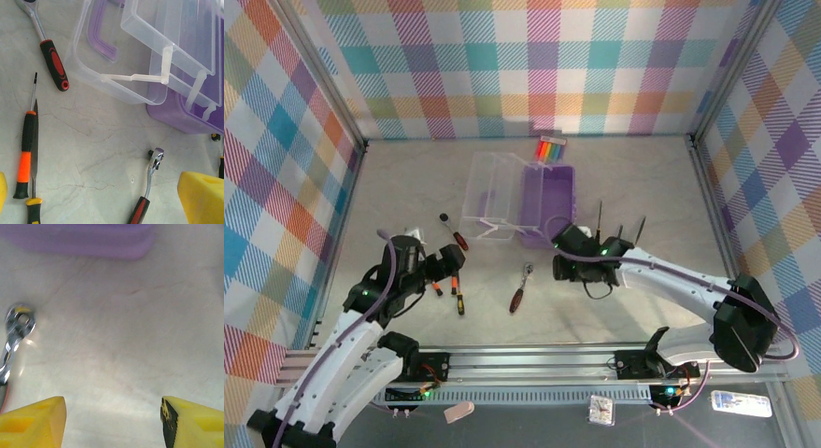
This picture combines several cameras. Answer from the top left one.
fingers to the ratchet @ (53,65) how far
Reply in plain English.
The distance from the fingertips to the ratchet @ (53,65) is 0.170 m.

